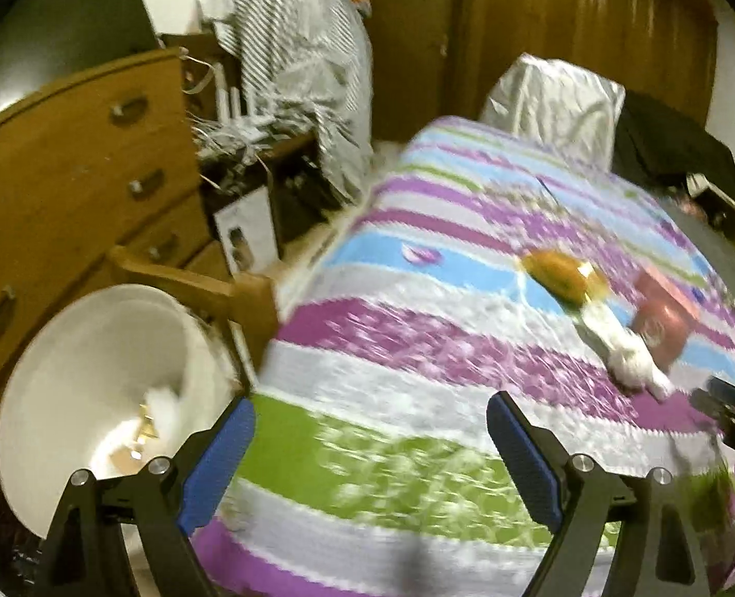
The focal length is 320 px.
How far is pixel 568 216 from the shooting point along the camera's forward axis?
492 mm

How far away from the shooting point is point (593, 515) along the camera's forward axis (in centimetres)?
4.3

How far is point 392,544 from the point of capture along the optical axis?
0.435 ft

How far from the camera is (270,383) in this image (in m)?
0.217

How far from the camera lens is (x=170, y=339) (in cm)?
26.7

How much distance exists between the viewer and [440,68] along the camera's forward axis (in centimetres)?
197.7

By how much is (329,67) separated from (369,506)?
57.85 inches

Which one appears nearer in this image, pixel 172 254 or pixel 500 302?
pixel 500 302

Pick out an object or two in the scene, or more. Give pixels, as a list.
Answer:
- white bin (85, 367)

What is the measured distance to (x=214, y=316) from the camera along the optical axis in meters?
0.279

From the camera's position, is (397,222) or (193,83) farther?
(193,83)

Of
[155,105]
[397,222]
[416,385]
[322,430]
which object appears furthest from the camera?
[155,105]

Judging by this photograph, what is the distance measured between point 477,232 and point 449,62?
2.398 metres

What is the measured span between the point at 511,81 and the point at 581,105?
0.465m

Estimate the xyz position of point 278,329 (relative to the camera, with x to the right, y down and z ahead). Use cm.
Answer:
(-8.0, 2.8, 27.7)

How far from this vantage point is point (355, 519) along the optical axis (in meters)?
0.142

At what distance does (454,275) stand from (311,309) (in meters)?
0.150

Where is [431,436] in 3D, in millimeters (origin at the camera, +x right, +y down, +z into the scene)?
(41, 88, 185)
